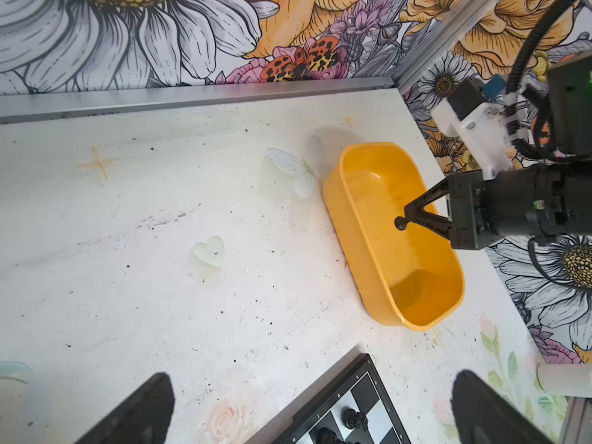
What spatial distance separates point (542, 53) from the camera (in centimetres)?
48.2

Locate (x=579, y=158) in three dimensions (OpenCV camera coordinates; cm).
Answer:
(21.1, -4.4, 20.0)

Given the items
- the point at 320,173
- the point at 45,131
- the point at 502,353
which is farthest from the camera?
the point at 502,353

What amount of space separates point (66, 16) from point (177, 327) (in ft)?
0.911

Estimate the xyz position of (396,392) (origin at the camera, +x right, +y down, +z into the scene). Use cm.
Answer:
(13.4, 20.9, 36.9)

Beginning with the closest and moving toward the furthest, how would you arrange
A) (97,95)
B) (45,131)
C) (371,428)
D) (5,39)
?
(5,39) → (45,131) → (371,428) → (97,95)

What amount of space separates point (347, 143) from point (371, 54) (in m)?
0.195

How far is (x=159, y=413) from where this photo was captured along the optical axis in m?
0.088

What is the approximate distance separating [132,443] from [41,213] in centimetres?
27.7

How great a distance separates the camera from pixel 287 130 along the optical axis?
439 mm

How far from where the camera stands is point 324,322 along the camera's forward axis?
1.170ft

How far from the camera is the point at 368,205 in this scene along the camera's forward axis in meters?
0.457

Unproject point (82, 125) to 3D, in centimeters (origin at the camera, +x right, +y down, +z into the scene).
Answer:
(-21.8, -9.2, 31.3)

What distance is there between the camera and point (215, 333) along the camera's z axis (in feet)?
0.981

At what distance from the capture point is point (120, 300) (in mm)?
275

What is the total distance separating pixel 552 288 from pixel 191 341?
69.7cm

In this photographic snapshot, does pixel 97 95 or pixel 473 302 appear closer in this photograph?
pixel 97 95

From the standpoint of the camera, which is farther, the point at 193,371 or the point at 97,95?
the point at 97,95

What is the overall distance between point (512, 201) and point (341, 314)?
0.742 ft

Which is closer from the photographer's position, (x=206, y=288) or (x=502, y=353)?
(x=206, y=288)

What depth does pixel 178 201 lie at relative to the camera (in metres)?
0.330

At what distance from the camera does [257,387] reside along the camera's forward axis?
298 millimetres

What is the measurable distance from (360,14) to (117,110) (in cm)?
36.3
